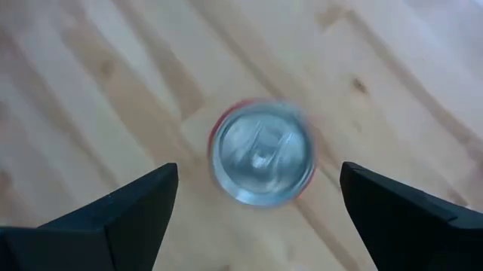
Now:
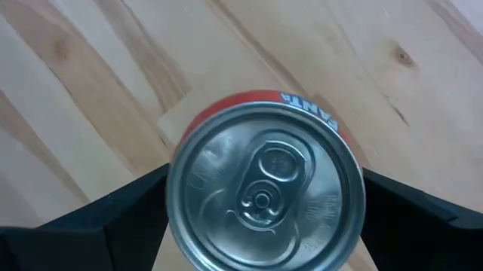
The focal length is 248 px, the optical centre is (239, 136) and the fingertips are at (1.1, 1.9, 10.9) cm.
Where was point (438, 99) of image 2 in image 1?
[385, 118]
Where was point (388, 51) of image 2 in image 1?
[349, 81]
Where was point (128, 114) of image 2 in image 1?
[155, 118]
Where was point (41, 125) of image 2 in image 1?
[85, 125]
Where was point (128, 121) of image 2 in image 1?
[154, 124]
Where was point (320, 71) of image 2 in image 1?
[302, 94]
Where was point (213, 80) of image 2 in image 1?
[222, 95]
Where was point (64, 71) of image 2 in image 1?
[107, 85]
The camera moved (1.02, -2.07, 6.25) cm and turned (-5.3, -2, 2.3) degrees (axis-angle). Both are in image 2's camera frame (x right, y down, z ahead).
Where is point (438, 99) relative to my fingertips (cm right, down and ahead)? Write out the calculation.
In image 1: (385, 118)
Lens distortion: small
Without the rotation = (385, 118) rotated by (5.3, 2, -2.3) degrees = (397, 88)
Parallax in x = 397 − 438 = -41 px
Pixels from centre = 397 − 239 = 158 px
Depth = (focal length × move right − pixels from centre × move ahead) / parallax = (248 × 1.02 − 158 × 6.25) / (-41) = (252.96 − 987.5) / (-41) = -734.54 / (-41) = 17.9 cm
Right of the camera ≈ 14.6 cm
Down from the camera ≈ -2.7 cm
From the fingertips = (right, down, depth) − fingertips = (14.6, -2.7, 17.9) − (1.1, 1.9, 10.9) = (13.5, -4.6, 7.0) cm
Between the fingers? no
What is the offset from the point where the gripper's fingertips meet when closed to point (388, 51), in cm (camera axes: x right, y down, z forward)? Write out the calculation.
In image 1: (349, 81)
Lens distortion: small
Without the rotation = (349, 81) rotated by (5.3, 2, -2.3) degrees = (360, 50)
Parallax in x = 360 − 388 = -28 px
Pixels from centre = 360 − 239 = 121 px
Depth = (focal length × move right − pixels from centre × move ahead) / parallax = (248 × 1.02 − 121 × 6.25) / (-28) = (252.96 − 756.25) / (-28) = -503.29 / (-28) = 18.0 cm
Right of the camera = (x − centre x) × depth / focal length = (388 − 239) × 18.0 / 248 = 10.8 cm
Down from the camera = (y − centre y) × depth / focal length = (51 − 136) × 18.0 / 248 = -6.2 cm
From the fingertips = (right, down, depth) − fingertips = (10.8, -6.2, 18.0) − (1.1, 1.9, 10.9) = (9.7, -8.1, 7.1) cm
Between the fingers? no
